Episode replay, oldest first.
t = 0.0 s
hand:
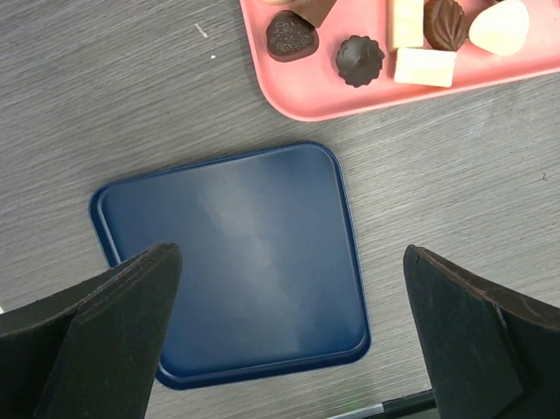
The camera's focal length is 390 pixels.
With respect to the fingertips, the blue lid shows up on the left side of the frame.
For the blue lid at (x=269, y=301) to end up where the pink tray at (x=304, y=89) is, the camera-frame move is 2.7 centimetres right, 15.5 centimetres up and 5.3 centimetres back.
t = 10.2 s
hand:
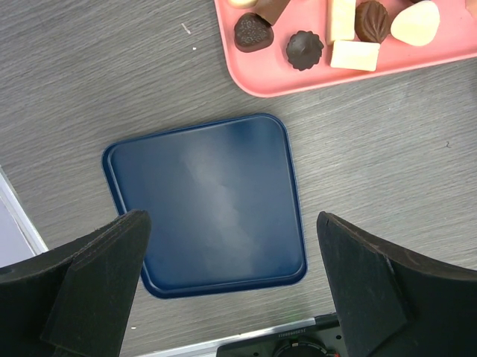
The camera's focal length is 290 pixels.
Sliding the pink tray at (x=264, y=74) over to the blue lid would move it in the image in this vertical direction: down.
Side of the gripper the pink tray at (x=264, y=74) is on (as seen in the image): right
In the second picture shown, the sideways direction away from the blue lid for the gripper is right.
